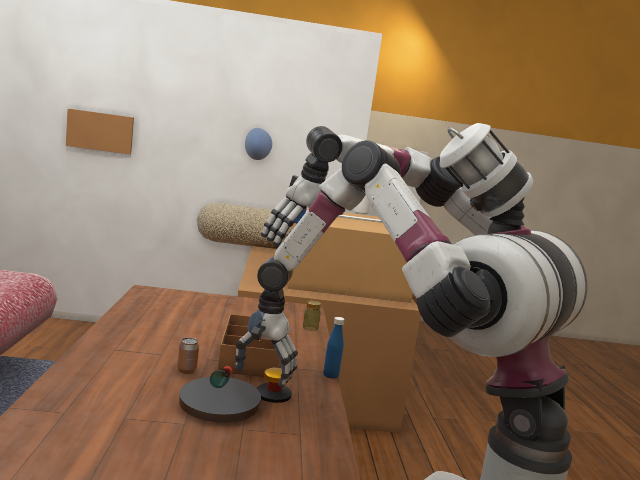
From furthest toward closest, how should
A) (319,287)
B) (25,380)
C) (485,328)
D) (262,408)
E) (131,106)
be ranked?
1. (131,106)
2. (319,287)
3. (25,380)
4. (262,408)
5. (485,328)

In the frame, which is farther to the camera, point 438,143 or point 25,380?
point 438,143

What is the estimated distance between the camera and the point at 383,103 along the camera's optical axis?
4.159m

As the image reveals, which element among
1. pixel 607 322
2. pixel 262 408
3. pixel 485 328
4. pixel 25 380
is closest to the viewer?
pixel 485 328

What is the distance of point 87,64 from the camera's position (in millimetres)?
3231

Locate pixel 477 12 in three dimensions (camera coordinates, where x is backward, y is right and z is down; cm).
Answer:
(-407.8, 116.5, -168.2)

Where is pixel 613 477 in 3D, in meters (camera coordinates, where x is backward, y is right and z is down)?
(-2.531, 1.347, 1.090)

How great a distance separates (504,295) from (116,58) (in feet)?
9.681

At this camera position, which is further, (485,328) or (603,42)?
(603,42)

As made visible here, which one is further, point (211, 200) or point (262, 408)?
point (211, 200)

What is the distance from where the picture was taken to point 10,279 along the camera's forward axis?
1512 mm

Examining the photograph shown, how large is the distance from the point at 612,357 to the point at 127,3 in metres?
4.197

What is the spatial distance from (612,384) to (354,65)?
8.835 ft

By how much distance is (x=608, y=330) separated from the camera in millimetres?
4616

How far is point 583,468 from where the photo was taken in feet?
8.441

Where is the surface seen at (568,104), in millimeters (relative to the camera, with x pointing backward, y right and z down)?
(-4245, 1913, -1043)

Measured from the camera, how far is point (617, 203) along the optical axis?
4.416m

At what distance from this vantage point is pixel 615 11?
13.572 ft

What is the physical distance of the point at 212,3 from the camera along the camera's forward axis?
12.980ft

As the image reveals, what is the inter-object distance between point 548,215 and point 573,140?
0.608 m

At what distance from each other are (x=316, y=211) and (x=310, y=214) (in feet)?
0.048

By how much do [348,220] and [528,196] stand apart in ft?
6.980

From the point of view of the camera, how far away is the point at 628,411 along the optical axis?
328.5 centimetres
